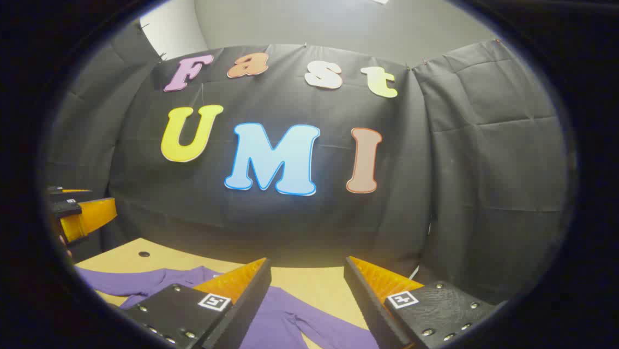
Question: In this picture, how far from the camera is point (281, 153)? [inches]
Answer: 25.4 in.

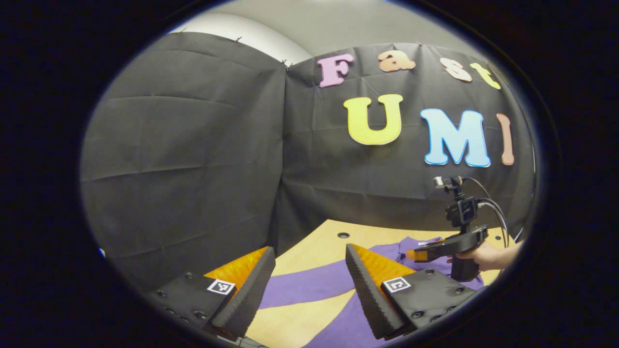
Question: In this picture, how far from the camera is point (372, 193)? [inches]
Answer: 30.1 in.

